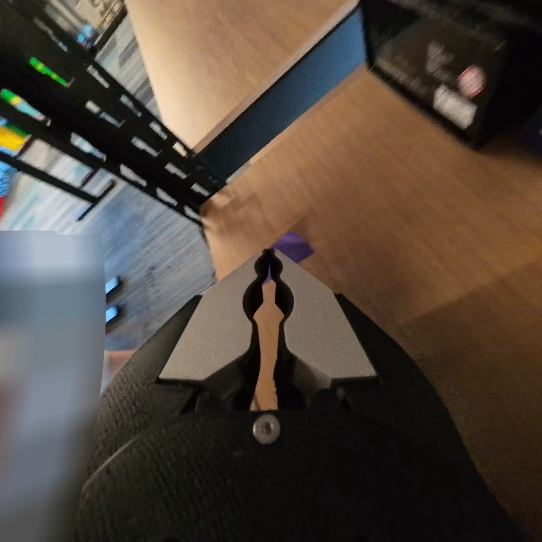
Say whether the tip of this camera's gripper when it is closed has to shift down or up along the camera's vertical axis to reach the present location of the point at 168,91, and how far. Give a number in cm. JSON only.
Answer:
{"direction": "up", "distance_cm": 27.0}

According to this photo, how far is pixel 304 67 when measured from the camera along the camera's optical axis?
25.0 centimetres

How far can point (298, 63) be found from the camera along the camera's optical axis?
245mm

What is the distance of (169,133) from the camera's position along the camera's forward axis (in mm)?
248

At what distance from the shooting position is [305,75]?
0.843 ft

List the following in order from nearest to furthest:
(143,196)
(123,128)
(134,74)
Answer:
(123,128)
(143,196)
(134,74)

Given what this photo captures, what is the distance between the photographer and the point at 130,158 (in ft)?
0.58

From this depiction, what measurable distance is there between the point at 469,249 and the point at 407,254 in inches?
1.12

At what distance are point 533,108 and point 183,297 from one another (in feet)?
4.07

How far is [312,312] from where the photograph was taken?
87mm

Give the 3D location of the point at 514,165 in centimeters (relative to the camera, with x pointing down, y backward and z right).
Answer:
(-5.7, -12.3, 13.2)

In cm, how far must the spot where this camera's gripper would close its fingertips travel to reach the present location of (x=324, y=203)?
6.0

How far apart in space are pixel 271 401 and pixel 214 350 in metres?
0.10

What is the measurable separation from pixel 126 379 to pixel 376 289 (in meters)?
0.13

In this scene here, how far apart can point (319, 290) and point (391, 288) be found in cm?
6.3

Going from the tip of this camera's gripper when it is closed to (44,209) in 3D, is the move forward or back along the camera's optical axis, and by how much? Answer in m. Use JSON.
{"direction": "forward", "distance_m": 2.626}

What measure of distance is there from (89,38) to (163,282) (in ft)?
15.88

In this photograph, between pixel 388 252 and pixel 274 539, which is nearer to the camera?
pixel 274 539

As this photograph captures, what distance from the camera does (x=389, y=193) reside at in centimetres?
15.1

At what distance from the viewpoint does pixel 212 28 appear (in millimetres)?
345

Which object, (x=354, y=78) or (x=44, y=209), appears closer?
(x=354, y=78)

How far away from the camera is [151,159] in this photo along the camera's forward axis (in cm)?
18.7

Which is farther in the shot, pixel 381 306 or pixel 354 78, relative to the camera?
pixel 354 78

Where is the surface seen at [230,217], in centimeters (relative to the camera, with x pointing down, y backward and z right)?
(-5.0, -21.5, -3.9)

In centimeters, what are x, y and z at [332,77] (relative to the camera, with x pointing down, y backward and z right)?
(-22.8, -26.8, 7.3)

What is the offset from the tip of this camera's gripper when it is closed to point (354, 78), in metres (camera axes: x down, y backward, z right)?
(-0.202, -0.101, 0.095)

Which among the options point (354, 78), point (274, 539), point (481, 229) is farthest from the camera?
point (354, 78)
